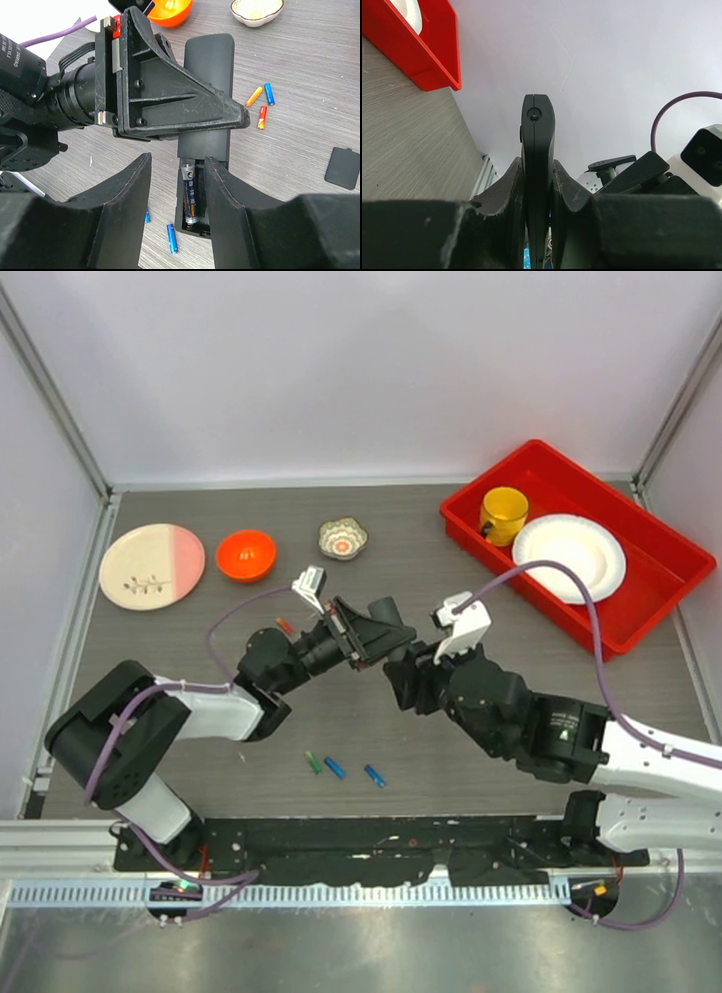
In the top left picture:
- Tell me how far the end effector's fingertips are from the remote control near (205, 73).
- Approx. 6.7cm.
